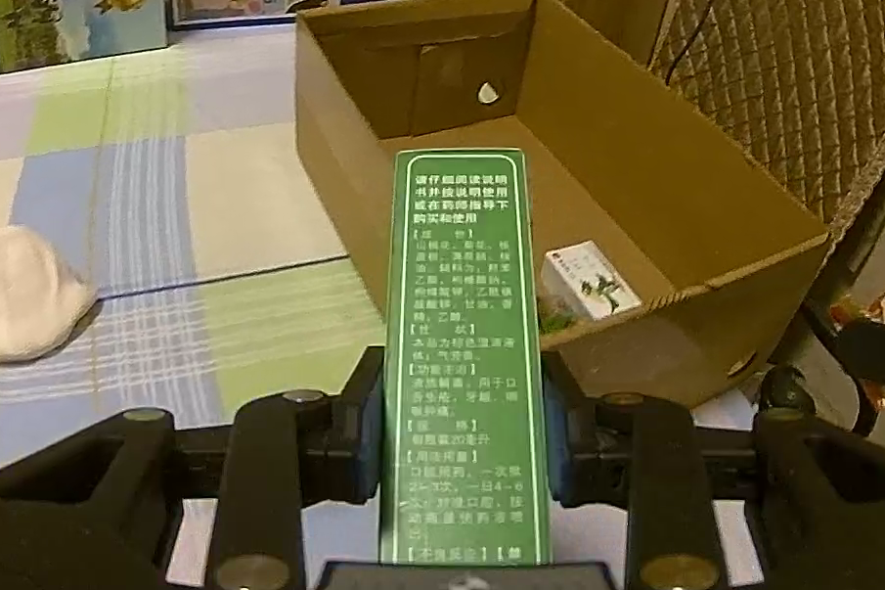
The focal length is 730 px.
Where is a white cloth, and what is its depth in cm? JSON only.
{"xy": [10, 290], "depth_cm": 38.5}
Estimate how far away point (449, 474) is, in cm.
12.0
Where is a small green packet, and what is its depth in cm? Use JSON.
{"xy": [466, 497], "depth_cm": 11.8}
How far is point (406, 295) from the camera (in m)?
0.142
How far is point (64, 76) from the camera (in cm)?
63.1
